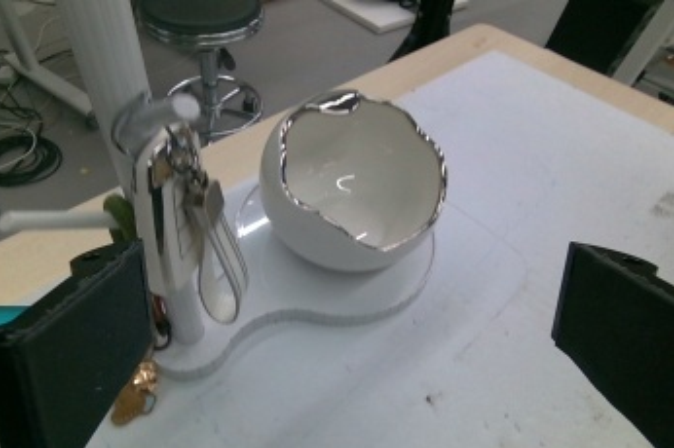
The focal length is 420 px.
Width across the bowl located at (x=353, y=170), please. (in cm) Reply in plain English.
The bowl located at (x=353, y=170) is approximately 12.3 centimeters in width.
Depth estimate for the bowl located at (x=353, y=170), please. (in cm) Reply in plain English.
The bowl located at (x=353, y=170) has a depth from the camera of 35.3 centimeters.
